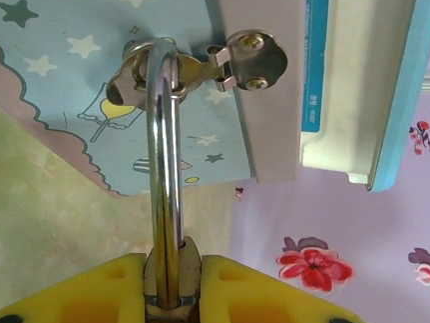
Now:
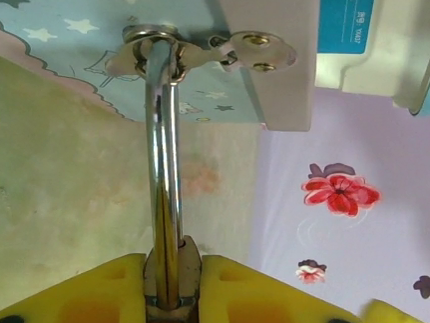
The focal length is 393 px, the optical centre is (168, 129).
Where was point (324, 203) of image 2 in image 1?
[299, 278]
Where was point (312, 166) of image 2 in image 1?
[287, 239]
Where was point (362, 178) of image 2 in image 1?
[335, 253]
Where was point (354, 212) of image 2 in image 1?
[328, 288]
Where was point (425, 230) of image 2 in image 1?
[399, 308]
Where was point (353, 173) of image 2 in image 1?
[326, 247]
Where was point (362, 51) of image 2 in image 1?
[317, 130]
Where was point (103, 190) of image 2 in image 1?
[59, 248]
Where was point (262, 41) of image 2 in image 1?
moved
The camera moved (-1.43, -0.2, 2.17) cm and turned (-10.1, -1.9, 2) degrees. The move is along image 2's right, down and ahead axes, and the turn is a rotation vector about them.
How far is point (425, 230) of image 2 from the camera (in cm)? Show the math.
Same point in image 1: (399, 308)
Lens distortion: small
Corrected for the turn = (399, 308) rotated by (10.1, 1.9, -2) degrees = (407, 225)
Shift in x = 407 − 425 = -18 px
Pixels from centre = 407 − 168 = 239 px
Depth = (focal length × move right − pixels from centre × move ahead) ÷ shift = (393 × (-1.43) − 239 × 2.17) ÷ (-18) = (-561.99 − 518.63) ÷ (-18) = -1080.62 ÷ (-18) = 60.0 cm
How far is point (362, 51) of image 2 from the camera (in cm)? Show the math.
Same point in image 1: (317, 130)
Lens distortion: small
Corrected for the turn = (317, 130) rotated by (10.1, 1.9, -2) degrees = (333, 54)
Shift in x = 333 − 362 = -29 px
Pixels from centre = 333 − 168 = 165 px
Depth = (focal length × move right − pixels from centre × move ahead) ÷ shift = (393 × (-1.43) − 165 × 2.17) ÷ (-29) = (-561.99 − 358.05) ÷ (-29) = -920.04 ÷ (-29) = 31.7 cm
